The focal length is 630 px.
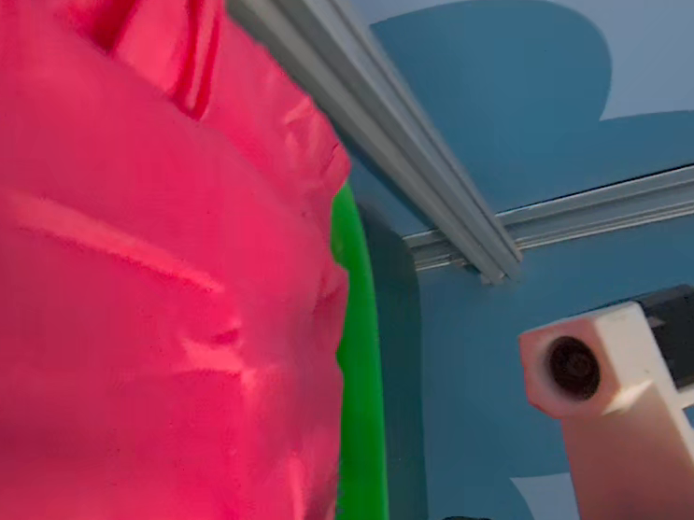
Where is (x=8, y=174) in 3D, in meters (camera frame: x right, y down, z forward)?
(-0.056, -0.015, 0.099)

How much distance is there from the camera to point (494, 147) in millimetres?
638

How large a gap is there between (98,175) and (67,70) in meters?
0.018

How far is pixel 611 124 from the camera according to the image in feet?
2.097

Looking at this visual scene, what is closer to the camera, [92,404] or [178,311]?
[92,404]

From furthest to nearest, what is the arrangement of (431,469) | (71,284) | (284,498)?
(431,469) → (284,498) → (71,284)

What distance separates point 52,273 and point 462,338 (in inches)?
27.94

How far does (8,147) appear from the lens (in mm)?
99

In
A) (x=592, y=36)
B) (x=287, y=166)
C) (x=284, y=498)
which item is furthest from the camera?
(x=592, y=36)

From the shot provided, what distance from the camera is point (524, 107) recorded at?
0.586 m

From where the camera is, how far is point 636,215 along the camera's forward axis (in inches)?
29.82

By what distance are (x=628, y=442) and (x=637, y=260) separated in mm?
562

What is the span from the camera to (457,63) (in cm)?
51.2

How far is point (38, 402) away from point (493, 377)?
0.712 metres

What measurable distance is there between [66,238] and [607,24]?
465 millimetres

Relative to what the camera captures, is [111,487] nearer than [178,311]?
Yes

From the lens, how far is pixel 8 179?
99 mm

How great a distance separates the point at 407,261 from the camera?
0.734m

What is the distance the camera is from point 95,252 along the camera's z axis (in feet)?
0.379

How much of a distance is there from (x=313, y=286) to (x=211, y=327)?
7.7cm

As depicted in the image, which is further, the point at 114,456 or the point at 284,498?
the point at 284,498

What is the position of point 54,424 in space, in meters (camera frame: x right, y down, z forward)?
(-0.050, 0.026, 0.099)

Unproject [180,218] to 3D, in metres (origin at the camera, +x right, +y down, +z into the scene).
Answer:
(-0.037, -0.009, 0.142)
